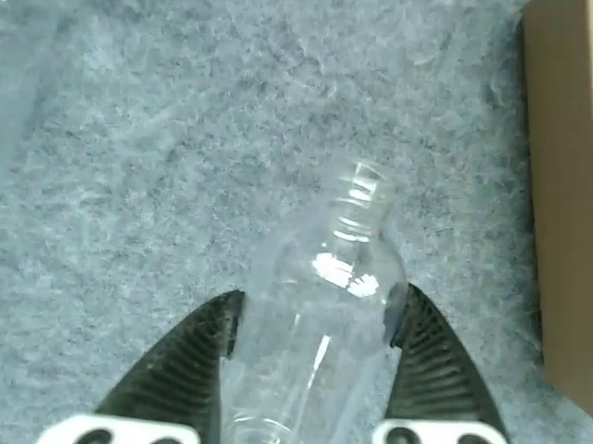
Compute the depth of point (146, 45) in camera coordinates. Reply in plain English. Seen from the camera, point (146, 45) lies at a depth of 16.0 cm.
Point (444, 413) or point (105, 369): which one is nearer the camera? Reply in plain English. Between point (444, 413) and point (105, 369), the one closer to the camera is point (444, 413).
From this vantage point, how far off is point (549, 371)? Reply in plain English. The scene depth at point (549, 371) is 17.2 cm.
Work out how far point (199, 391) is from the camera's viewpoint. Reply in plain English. The photo places point (199, 391) at a depth of 8.4 cm.
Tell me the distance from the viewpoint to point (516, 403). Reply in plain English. Point (516, 403) lies at roughly 18.2 cm from the camera.
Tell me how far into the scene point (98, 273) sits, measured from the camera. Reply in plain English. The camera is separated from point (98, 273) by 17.0 cm.
